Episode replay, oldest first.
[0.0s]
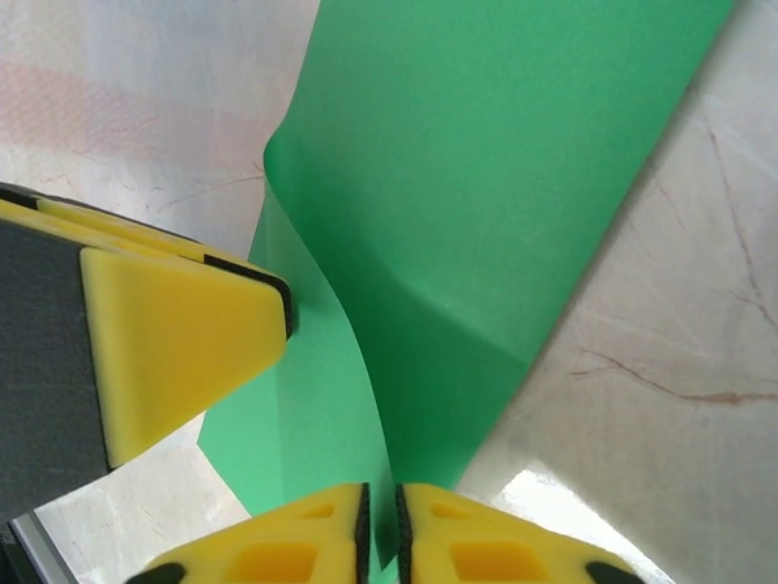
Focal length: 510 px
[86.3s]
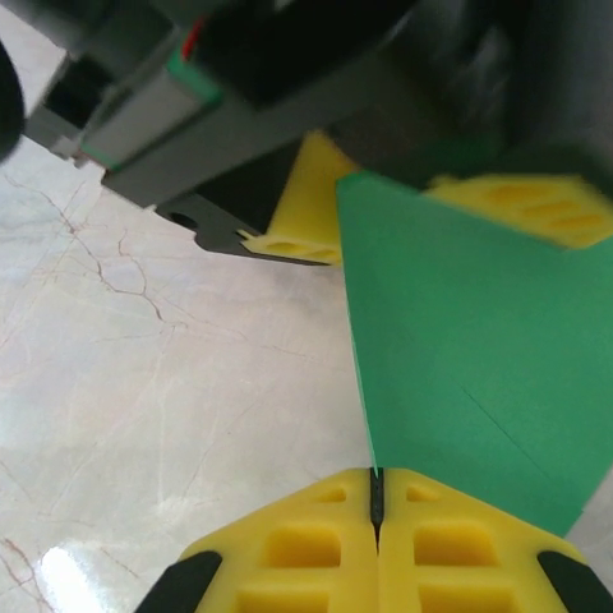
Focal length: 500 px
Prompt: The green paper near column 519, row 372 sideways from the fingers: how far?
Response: right by 3.7 cm

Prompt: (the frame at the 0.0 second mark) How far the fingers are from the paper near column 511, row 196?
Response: 6.5 cm

